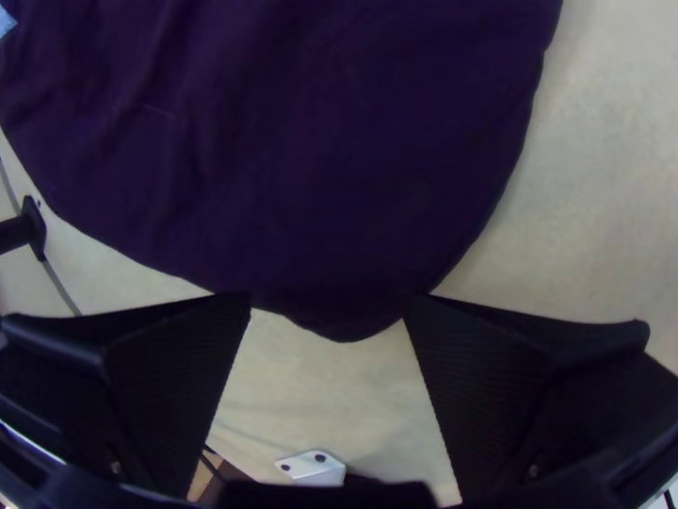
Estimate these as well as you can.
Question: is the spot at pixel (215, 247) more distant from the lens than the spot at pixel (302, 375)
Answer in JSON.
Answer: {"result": false}

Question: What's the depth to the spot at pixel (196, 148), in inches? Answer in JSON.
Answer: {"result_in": 5}

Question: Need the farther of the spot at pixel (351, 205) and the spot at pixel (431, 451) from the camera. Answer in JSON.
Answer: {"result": "spot at pixel (431, 451)"}

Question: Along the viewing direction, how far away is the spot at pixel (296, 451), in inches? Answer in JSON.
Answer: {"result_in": 8}

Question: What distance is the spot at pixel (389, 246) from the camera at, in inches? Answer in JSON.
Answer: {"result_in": 5}

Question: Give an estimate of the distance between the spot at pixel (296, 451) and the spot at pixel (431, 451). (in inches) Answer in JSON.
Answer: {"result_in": 4}

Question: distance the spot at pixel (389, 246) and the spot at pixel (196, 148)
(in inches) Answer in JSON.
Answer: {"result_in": 3}

